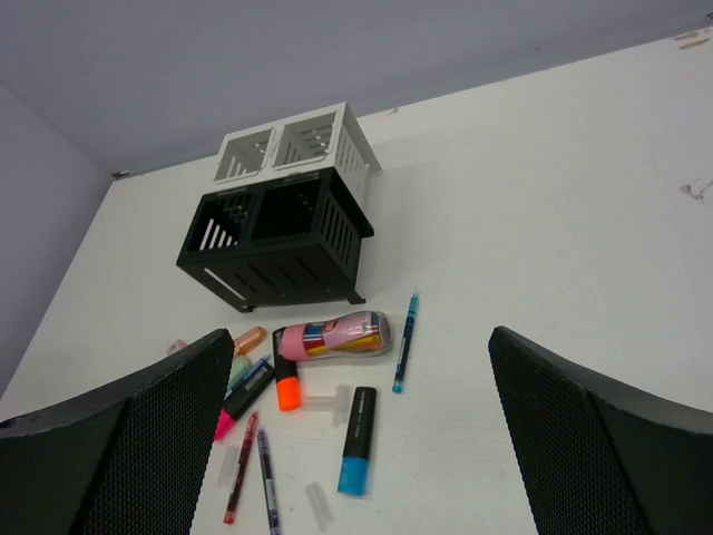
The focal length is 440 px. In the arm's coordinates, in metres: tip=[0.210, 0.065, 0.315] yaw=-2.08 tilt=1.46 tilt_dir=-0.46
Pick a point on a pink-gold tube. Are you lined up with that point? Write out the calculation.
Pink-gold tube: at (334, 334)
Where the gripper would land if lowered straight down: (499, 469)
Gap right in the image ~ -0.148 m
Gap up in the image ~ 0.140 m
Image right, in the arm's axes = (cos(yaw), sin(yaw)) = (cos(-2.08), sin(-2.08)) = (-0.487, -0.873)
Image up, in the arm's axes = (-sin(yaw), cos(yaw)) = (0.873, -0.487)
Move = gap right * image right + gap up * image up = -0.148 * (-0.487, -0.873) + 0.140 * (0.873, -0.487) = (0.194, 0.061) m
New position = tip + move = (0.210, 0.065) + (0.194, 0.061) = (0.404, 0.126) m
Distance to move = sqrt(0.194**2 + 0.061**2) = 0.203 m
Lined up (within 0.02 m)? 0.203 >= 0.02, so no
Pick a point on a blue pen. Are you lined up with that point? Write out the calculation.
Blue pen: at (404, 340)
Where the gripper would land if lowered straight down: (499, 469)
Gap right in the image ~ -0.080 m
Gap up in the image ~ 0.137 m
Image right, in the arm's axes = (cos(yaw), sin(yaw)) = (cos(-2.08), sin(-2.08)) = (-0.487, -0.873)
Image up, in the arm's axes = (-sin(yaw), cos(yaw)) = (0.873, -0.487)
Move = gap right * image right + gap up * image up = -0.080 * (-0.487, -0.873) + 0.137 * (0.873, -0.487) = (0.159, 0.003) m
New position = tip + move = (0.210, 0.065) + (0.159, 0.003) = (0.369, 0.068) m
Distance to move = sqrt(0.159**2 + 0.003**2) = 0.159 m
Lined up (within 0.02 m)? 0.159 >= 0.02, so no
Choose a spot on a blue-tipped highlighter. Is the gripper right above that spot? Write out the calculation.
Blue-tipped highlighter: at (357, 440)
Where the gripper would land if lowered straight down: (499, 469)
Gap right in the image ~ -0.133 m
Gap up in the image ~ 0.032 m
Image right, in the arm's axes = (cos(yaw), sin(yaw)) = (cos(-2.08), sin(-2.08)) = (-0.487, -0.873)
Image up, in the arm's axes = (-sin(yaw), cos(yaw)) = (0.873, -0.487)
Move = gap right * image right + gap up * image up = -0.133 * (-0.487, -0.873) + 0.032 * (0.873, -0.487) = (0.093, 0.101) m
New position = tip + move = (0.210, 0.065) + (0.093, 0.101) = (0.303, 0.166) m
Distance to move = sqrt(0.093**2 + 0.101**2) = 0.137 m
Lined up (within 0.02 m)? 0.137 >= 0.02, so no
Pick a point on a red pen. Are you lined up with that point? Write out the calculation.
Red pen: at (242, 465)
Where the gripper would land if lowered straight down: (499, 469)
Gap right in the image ~ -0.275 m
Gap up in the image ~ 0.018 m
Image right, in the arm's axes = (cos(yaw), sin(yaw)) = (cos(-2.08), sin(-2.08)) = (-0.487, -0.873)
Image up, in the arm's axes = (-sin(yaw), cos(yaw)) = (0.873, -0.487)
Move = gap right * image right + gap up * image up = -0.275 * (-0.487, -0.873) + 0.018 * (0.873, -0.487) = (0.150, 0.231) m
New position = tip + move = (0.210, 0.065) + (0.150, 0.231) = (0.360, 0.296) m
Distance to move = sqrt(0.150**2 + 0.231**2) = 0.275 m
Lined up (within 0.02 m)? 0.275 >= 0.02, so no
